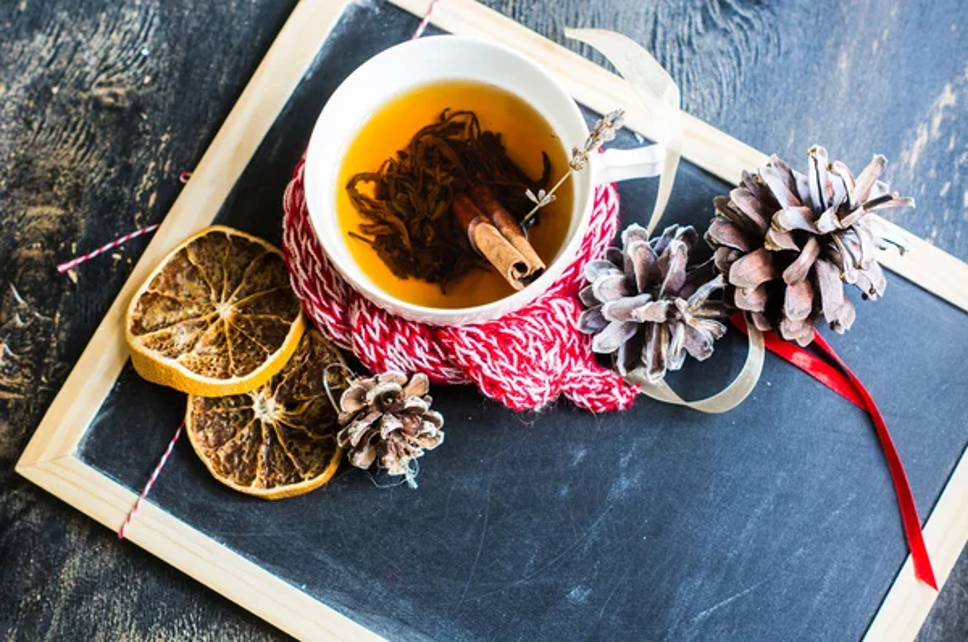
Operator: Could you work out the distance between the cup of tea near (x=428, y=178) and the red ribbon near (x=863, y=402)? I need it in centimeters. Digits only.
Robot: 16.9
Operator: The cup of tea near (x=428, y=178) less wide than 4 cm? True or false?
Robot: False
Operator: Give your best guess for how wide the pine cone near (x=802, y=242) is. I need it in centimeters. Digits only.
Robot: 5.8
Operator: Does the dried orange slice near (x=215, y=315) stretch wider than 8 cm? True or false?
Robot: False
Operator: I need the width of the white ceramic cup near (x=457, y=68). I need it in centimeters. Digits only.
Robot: 9.1
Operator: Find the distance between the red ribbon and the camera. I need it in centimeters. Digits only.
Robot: 47.3
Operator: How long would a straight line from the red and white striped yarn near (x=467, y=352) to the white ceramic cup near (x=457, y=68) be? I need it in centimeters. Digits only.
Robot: 9.2
